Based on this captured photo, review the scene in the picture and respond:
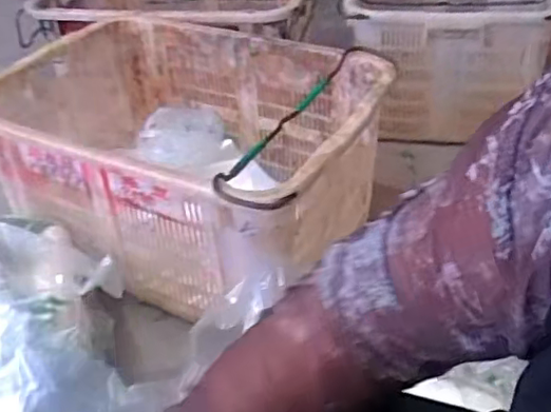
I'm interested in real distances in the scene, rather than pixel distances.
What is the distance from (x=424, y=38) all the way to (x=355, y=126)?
0.46 meters

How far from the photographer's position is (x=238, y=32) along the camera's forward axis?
1.30 m

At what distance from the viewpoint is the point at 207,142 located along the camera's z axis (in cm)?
133.3

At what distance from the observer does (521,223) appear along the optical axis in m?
0.29

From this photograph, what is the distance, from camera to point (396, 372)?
0.43 meters

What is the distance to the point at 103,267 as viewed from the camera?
36.48 inches

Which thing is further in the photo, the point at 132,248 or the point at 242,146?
the point at 242,146

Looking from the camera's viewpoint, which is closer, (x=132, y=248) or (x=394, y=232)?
(x=394, y=232)

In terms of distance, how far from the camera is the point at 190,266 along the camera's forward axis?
1.03 metres

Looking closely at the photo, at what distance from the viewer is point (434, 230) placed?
33.8 cm

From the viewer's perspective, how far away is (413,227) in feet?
1.22

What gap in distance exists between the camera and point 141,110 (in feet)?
4.76

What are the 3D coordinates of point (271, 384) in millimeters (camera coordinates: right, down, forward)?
(-2, 111, 414)

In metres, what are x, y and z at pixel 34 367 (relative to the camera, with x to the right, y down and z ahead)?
(-0.306, 0.202, 0.834)

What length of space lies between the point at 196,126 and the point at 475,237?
1.04 m

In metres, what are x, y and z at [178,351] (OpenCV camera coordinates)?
(-0.162, 0.240, 1.095)

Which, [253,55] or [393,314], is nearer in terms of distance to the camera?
[393,314]

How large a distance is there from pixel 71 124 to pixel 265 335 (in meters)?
1.05

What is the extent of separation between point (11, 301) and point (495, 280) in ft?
2.32

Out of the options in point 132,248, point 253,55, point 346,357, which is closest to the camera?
point 346,357

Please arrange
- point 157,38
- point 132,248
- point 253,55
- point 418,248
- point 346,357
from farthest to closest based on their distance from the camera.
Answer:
point 157,38, point 253,55, point 132,248, point 346,357, point 418,248

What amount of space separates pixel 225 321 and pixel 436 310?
1.340 feet

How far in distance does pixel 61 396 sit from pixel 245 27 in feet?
2.64
